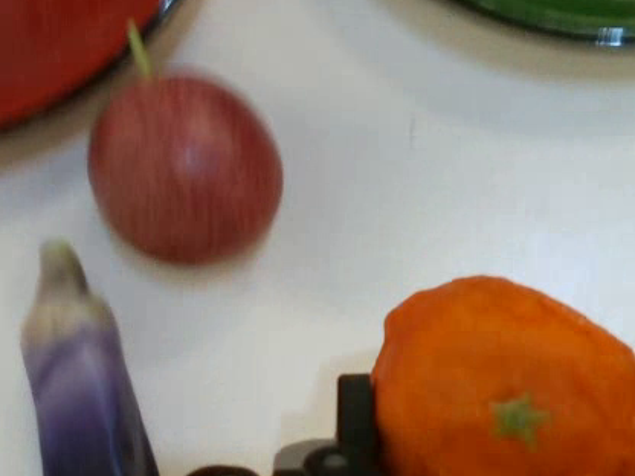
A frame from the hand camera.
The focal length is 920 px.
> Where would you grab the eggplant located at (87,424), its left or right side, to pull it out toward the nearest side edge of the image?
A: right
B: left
B
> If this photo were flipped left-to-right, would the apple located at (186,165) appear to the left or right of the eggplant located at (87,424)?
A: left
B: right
A
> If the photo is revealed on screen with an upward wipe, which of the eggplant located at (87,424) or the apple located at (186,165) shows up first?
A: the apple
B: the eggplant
B
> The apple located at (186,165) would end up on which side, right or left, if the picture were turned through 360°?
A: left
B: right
A
